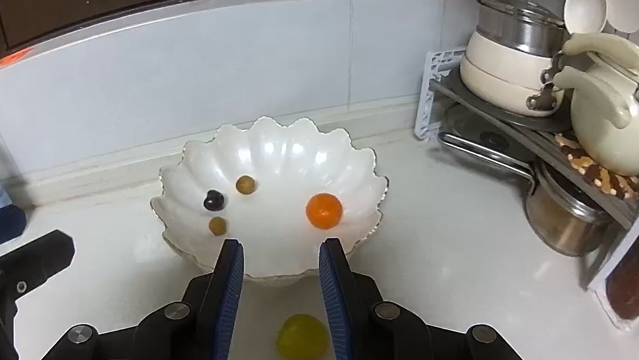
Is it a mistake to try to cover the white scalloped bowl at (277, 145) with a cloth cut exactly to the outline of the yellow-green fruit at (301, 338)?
Yes.
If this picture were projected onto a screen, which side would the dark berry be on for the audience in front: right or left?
Left.
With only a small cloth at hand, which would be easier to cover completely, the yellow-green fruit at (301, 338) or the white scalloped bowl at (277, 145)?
The yellow-green fruit.
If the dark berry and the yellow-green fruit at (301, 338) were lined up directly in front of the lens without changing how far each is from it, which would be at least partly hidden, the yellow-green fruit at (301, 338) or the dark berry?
The dark berry.
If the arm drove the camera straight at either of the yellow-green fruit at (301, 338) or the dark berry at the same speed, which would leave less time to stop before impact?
The yellow-green fruit.
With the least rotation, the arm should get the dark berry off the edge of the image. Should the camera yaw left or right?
Right.
